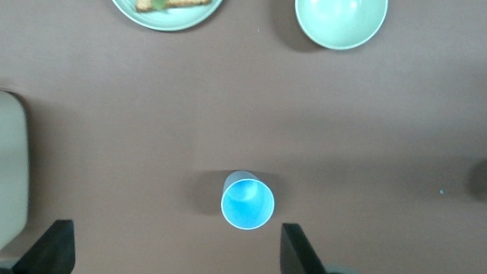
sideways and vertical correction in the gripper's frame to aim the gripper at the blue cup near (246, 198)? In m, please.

right by 0.085, down by 0.118

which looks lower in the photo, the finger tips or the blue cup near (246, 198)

the finger tips

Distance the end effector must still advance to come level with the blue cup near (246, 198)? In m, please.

0.399

